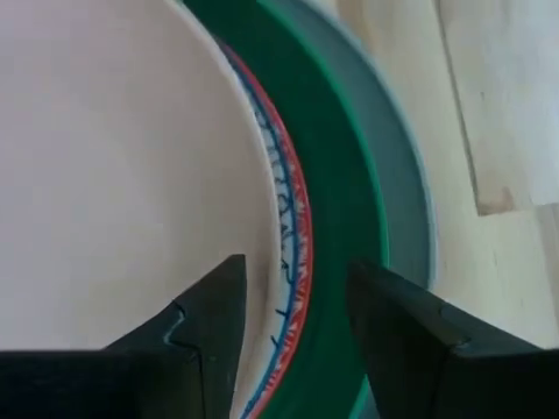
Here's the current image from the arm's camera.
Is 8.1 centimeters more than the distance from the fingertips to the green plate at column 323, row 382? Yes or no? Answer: yes
